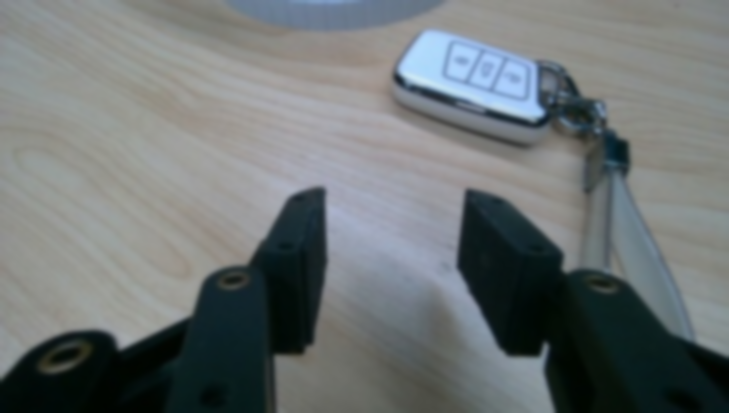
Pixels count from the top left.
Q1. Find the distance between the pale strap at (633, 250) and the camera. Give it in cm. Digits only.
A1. 13

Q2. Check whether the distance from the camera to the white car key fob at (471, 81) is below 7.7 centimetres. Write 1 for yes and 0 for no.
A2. 0

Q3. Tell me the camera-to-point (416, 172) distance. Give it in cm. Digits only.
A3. 15

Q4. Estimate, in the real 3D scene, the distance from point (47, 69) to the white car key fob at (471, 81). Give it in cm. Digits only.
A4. 21

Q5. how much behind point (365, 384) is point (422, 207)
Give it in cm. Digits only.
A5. 3

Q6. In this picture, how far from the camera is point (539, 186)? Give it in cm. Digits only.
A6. 14

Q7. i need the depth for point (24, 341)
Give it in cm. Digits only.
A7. 12

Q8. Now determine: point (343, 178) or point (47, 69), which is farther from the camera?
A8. point (47, 69)

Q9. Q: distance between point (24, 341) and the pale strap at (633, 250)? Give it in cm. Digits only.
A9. 20

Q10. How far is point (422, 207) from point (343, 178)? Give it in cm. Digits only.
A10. 3

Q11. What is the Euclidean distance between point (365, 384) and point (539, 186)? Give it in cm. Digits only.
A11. 10

